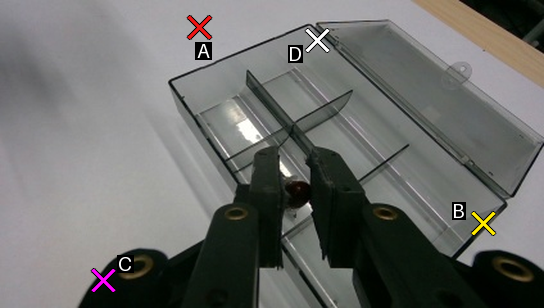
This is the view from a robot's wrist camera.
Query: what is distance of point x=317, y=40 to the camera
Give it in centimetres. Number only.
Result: 22.4
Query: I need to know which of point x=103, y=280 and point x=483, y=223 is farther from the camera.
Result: point x=483, y=223
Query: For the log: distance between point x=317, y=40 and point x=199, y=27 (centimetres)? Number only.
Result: 12.5
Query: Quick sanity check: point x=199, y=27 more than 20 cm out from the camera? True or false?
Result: true
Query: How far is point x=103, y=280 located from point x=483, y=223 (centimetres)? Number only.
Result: 17.7
